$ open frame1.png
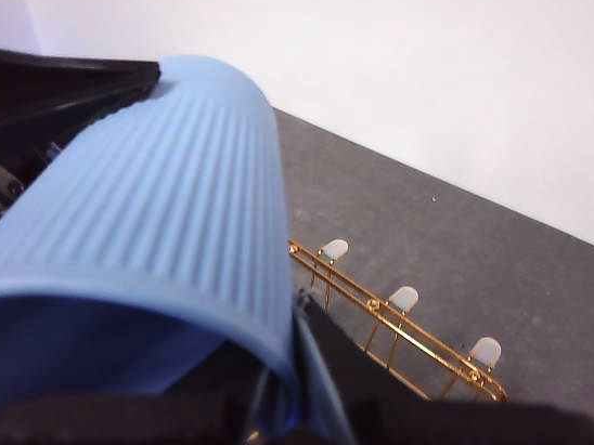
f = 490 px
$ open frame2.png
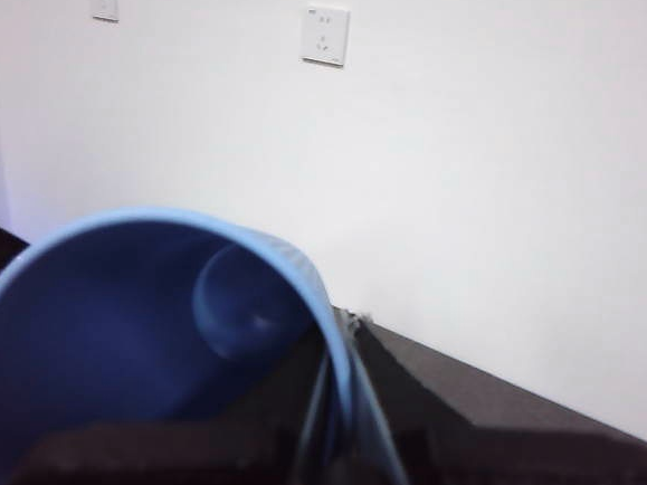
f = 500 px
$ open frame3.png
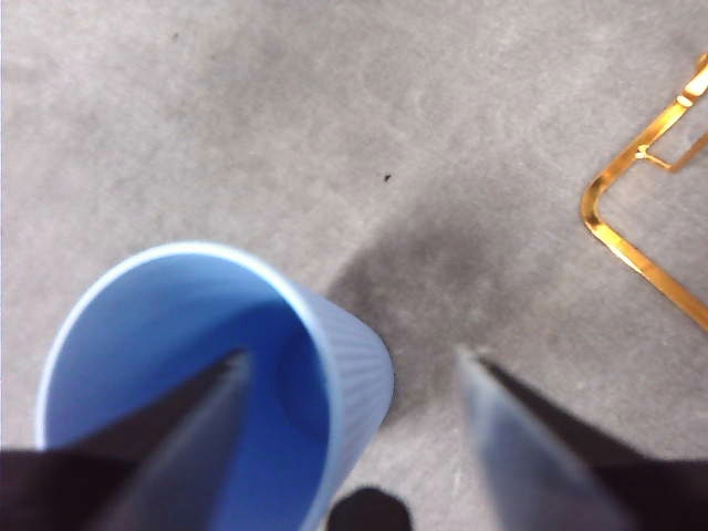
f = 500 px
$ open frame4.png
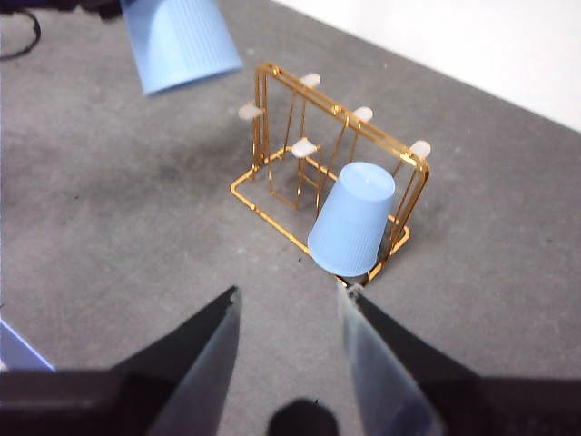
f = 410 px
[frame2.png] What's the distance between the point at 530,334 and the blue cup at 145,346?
Going straight from the point at 530,334 to the blue cup at 145,346 covers 79.9 cm.
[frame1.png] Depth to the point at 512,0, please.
The distance from the camera to the point at 512,0 is 61.0 cm.
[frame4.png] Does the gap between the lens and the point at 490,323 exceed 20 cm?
Yes
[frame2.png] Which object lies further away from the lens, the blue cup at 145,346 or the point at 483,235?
Of the blue cup at 145,346 and the point at 483,235, the one farther from the camera is the point at 483,235.
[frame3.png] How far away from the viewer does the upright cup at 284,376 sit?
The photo places the upright cup at 284,376 at a depth of 22.2 cm.
